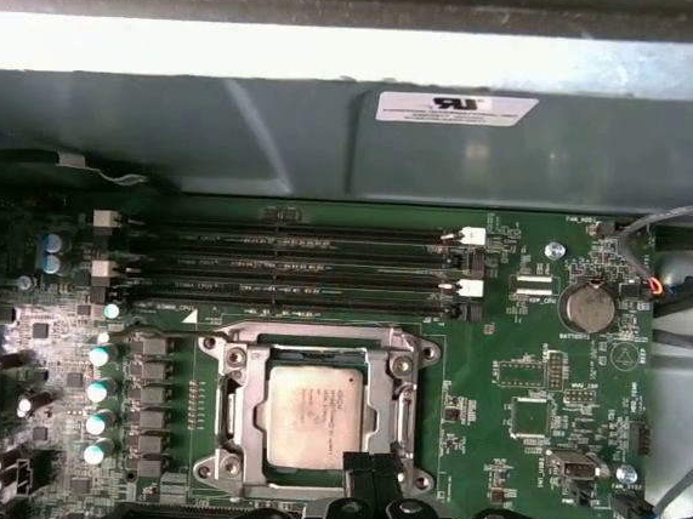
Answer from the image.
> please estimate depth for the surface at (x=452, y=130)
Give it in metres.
Roughly 0.113 metres.
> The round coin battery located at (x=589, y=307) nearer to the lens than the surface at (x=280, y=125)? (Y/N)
N.
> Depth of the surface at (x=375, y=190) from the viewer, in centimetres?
Roughly 19.0 centimetres.
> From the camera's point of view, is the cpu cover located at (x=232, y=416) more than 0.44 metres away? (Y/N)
N.
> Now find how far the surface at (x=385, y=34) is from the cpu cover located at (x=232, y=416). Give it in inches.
Roughly 6.9 inches.
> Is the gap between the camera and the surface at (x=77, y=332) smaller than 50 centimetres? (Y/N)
Y.
